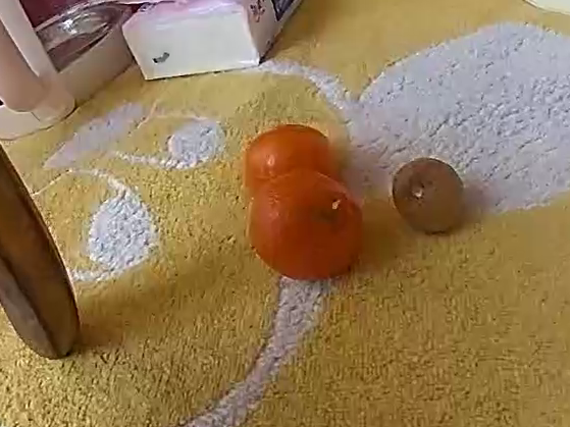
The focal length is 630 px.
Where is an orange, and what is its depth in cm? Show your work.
Position in the image: (305, 218)
Edge pixels: (249, 224), (361, 224)
Apparent span = 361 - 249 = 112 px
Actual span: about 3.9 cm
Depth = focal length * actual span / apparent span = 630 * 3.9 / 112 = 21.9 cm
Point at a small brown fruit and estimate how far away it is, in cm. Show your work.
Position in the image: (429, 195)
Edge pixels: (426, 158), (430, 232)
Apparent span = sqrt((430 - 426)^2 + (232 - 158)^2) = 74 px
Actual span: about 2.7 cm
Depth = focal length * actual span / apparent span = 630 * 2.7 / 74 = 23.0 cm
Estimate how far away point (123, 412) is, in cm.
20.4
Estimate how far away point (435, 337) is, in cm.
19.7
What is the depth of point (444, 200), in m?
0.22
